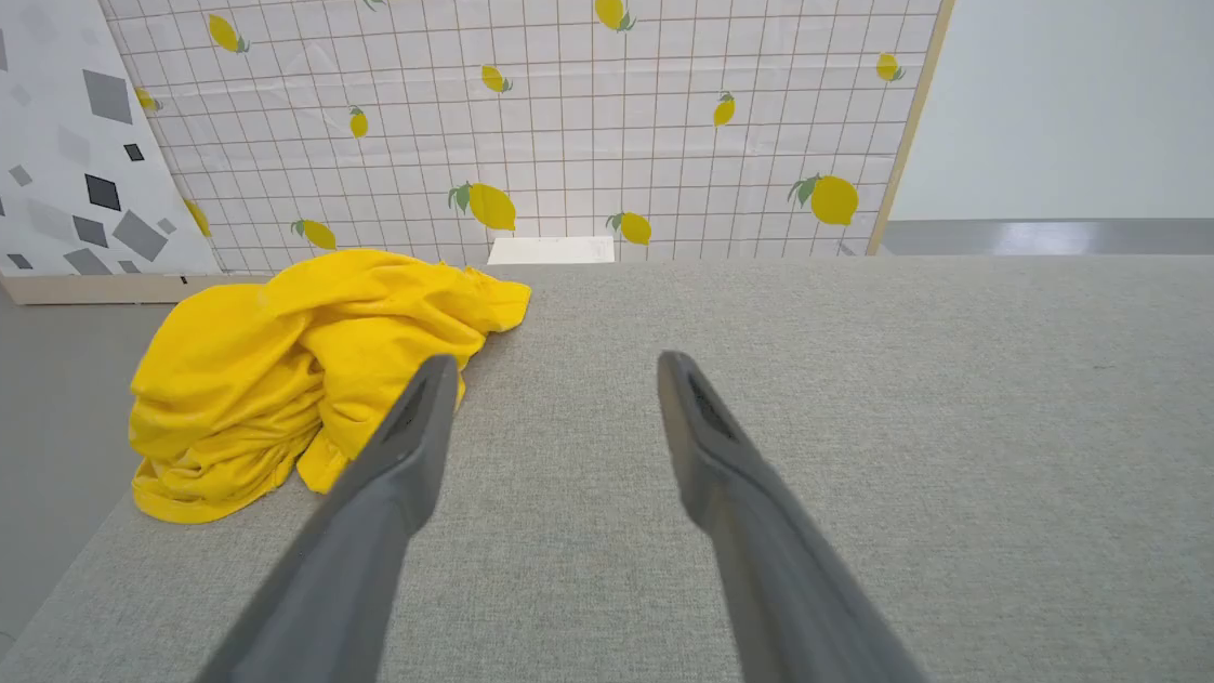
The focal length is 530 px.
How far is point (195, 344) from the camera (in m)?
0.256
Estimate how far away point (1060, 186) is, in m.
1.043
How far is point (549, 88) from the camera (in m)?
0.826
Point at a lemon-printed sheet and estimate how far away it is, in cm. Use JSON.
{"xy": [416, 109], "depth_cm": 85.9}
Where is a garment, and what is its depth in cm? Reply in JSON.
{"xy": [281, 360], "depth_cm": 26.8}
